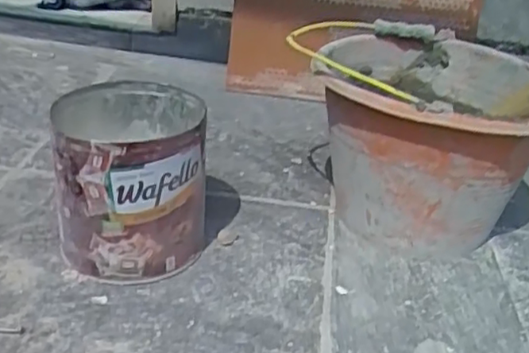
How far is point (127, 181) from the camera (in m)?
0.592
